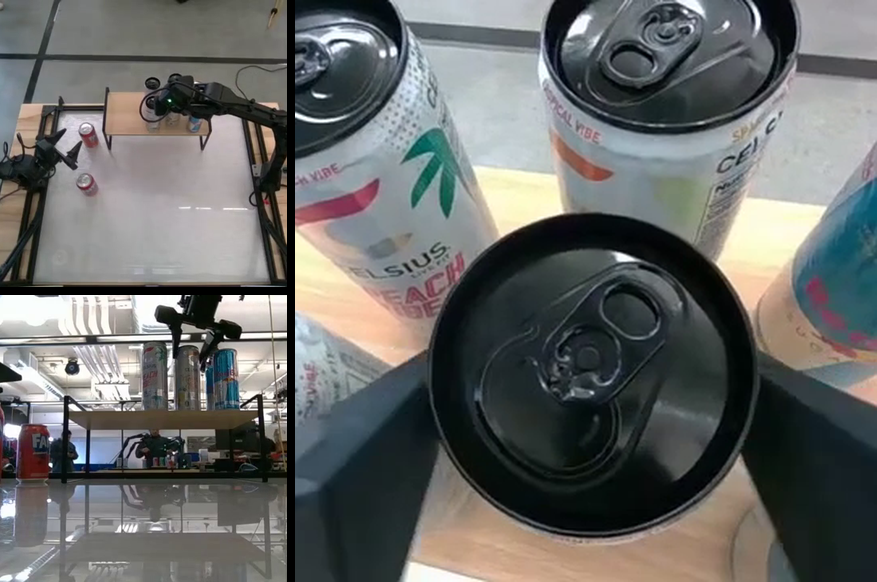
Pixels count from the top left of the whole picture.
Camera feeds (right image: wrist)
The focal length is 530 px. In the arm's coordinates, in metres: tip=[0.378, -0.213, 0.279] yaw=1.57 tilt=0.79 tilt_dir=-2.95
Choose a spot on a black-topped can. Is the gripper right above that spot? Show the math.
Black-topped can: at (591, 372)
Spot straight below the gripper: (598, 380)
Error right in the image ≈ 0.001 m
Error up in the image ≈ -0.005 m
Image right, in the arm's axes = (cos(yaw), sin(yaw)) = (cos(1.57), sin(1.57)) = (0.001, 1.000)
Image up, in the arm's axes = (-sin(yaw), cos(yaw)) = (-1.000, 0.001)
Move = error right × image right + error up × image up = 0.001 × (0.001, 1.000) + (-0.005) × (-1.000, 0.001) = (0.005, 0.001) m
New position = tip + move = (0.378, -0.213) + (0.005, 0.001) = (0.383, -0.212) m
Length of the move = √(0.005² + 0.001²) = 0.005 m
Lined up (within 0.02 m)? 0.005 < 0.02, so yes
